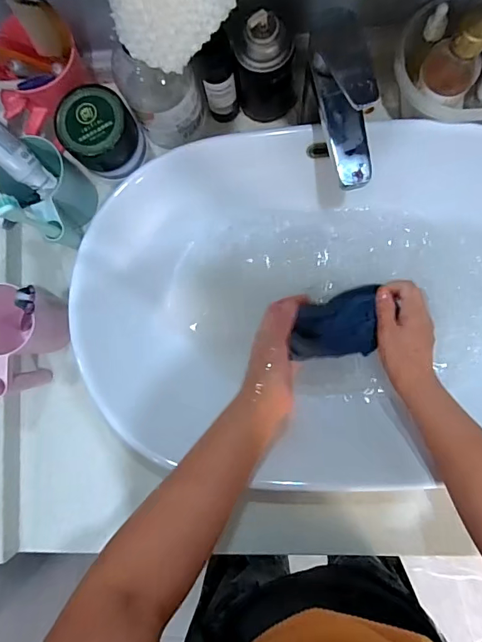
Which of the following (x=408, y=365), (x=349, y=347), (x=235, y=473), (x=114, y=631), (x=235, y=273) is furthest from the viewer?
(x=235, y=273)

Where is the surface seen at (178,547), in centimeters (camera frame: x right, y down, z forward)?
(-4.8, 17.5, 33.1)

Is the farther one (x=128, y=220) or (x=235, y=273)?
(x=235, y=273)

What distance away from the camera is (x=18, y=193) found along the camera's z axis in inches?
18.09

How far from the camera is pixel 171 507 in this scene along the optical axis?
1.120 ft

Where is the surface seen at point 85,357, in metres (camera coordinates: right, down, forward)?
(-0.172, 0.040, 0.474)

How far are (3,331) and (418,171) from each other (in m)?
0.519

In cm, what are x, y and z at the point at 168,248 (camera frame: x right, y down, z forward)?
(-9.0, -9.0, 53.3)

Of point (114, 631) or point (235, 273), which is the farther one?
point (235, 273)

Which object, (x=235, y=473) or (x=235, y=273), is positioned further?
(x=235, y=273)

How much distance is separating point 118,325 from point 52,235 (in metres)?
0.127

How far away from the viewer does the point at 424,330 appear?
0.485 metres

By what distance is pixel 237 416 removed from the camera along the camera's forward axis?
0.405 metres

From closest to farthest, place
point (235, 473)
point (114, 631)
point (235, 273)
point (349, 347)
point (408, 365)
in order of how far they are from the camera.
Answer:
point (114, 631), point (235, 473), point (408, 365), point (349, 347), point (235, 273)

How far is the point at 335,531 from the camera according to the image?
19.89 inches

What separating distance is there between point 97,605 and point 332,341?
13.08 inches

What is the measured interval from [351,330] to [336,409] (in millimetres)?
114

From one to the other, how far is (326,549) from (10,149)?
1.824 feet

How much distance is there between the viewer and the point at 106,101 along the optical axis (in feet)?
1.419

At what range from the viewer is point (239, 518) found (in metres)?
0.511

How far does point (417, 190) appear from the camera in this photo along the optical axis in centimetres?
52.3

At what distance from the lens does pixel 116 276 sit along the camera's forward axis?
1.645 feet

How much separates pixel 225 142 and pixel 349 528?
48.0 cm
